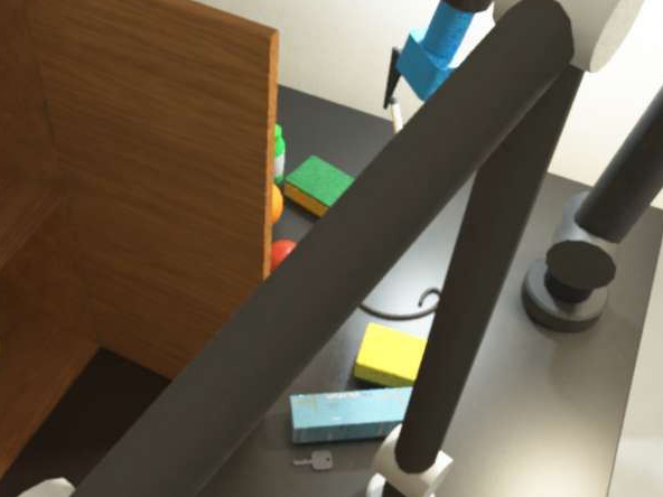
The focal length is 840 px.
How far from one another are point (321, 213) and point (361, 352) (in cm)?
27.8

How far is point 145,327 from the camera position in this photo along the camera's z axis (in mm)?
1033

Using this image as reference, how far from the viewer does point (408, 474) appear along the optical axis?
896 millimetres

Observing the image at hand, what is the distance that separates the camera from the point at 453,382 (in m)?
0.76

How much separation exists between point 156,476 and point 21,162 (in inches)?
23.19

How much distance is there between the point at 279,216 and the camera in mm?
1268

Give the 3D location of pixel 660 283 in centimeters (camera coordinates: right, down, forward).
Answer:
(94.9, 10.2, 247.6)

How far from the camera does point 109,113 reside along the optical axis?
0.78 m

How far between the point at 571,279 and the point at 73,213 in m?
0.65

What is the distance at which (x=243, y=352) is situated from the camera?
1.353 feet

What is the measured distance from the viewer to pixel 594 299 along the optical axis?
120.4 cm

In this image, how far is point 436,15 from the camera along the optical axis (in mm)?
995

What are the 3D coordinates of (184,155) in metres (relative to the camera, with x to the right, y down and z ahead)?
(-0.135, -0.086, 0.769)

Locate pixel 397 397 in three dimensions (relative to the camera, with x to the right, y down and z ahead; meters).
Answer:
(0.082, 0.188, 1.068)

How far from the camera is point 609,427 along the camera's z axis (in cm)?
111.2
